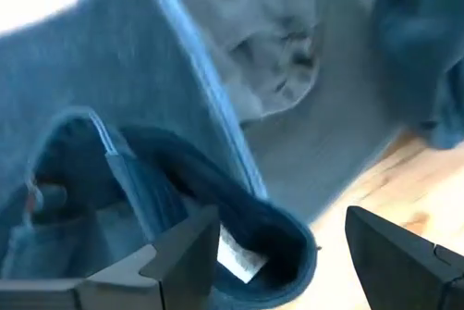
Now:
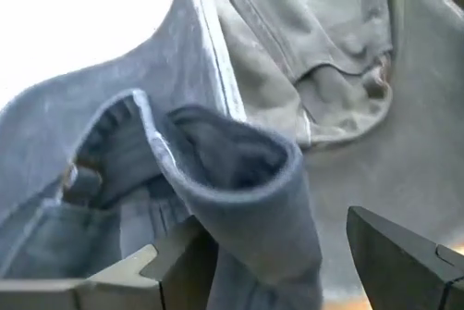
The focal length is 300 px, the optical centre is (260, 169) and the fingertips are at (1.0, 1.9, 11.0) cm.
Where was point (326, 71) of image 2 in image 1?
[257, 40]
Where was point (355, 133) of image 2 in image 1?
[293, 101]
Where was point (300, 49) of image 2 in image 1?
[231, 18]
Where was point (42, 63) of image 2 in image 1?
out of view
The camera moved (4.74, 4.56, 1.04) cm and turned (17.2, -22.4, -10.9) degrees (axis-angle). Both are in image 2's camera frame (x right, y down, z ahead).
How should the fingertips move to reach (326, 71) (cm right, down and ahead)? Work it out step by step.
Same point in image 1: (257, 40)
Lens distortion: small
With the camera's turn undone = (257, 40) rotated by (-17.2, 22.4, 10.9) degrees = (393, 144)
Parallax in y = 144 - 71 = 73 px
Pixels from centre = 144 - 169 = -25 px
Depth = (focal length × move down - pixels from centre × move ahead) / parallax = (300 × 4.56 - (-25) × 1.04) / 73 = (1368 - (-26)) / 73 = 1394 / 73 = 19.1 cm
Right of the camera = (x - centre x) × depth / focal length = (326 - 260) × 19.1 / 300 = 4.2 cm
Down from the camera = (y - centre y) × depth / focal length = (71 - 169) × 19.1 / 300 = -6.2 cm
Offset = (right, down, depth) - fingertips = (4.2, -6.2, 19.1) - (1.0, 1.9, 11.0) = (3.2, -8.1, 8.1) cm
Between the fingers? no
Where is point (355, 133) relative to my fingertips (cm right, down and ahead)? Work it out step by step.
Same point in image 1: (293, 101)
Lens distortion: small
With the camera's turn undone = (293, 101) rotated by (-17.2, 22.4, 10.9) degrees = (428, 211)
Parallax in y = 211 - 133 = 78 px
Pixels from centre = 211 - 169 = 42 px
Depth = (focal length × move down - pixels from centre × move ahead) / parallax = (300 × 4.56 - 42 × 1.04) / 78 = (1368 - 43.68) / 78 = 1324.32 / 78 = 17.0 cm
Right of the camera = (x - centre x) × depth / focal length = (355 - 260) × 17.0 / 300 = 5.4 cm
Down from the camera = (y - centre y) × depth / focal length = (133 - 169) × 17.0 / 300 = -2.0 cm
Offset = (right, down, depth) - fingertips = (5.4, -2.0, 17.0) - (1.0, 1.9, 11.0) = (4.4, -3.9, 6.0) cm
Between the fingers? no
